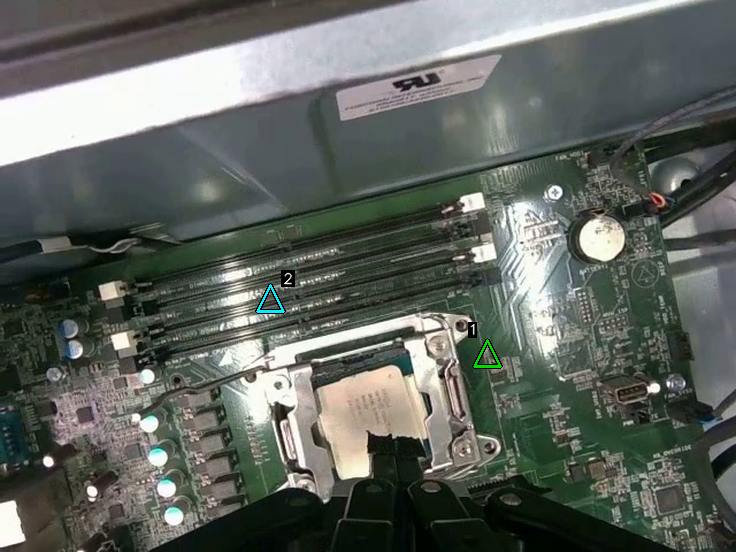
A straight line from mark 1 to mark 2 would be 0.098m long.
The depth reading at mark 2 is 0.196m.
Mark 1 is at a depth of 0.201m.
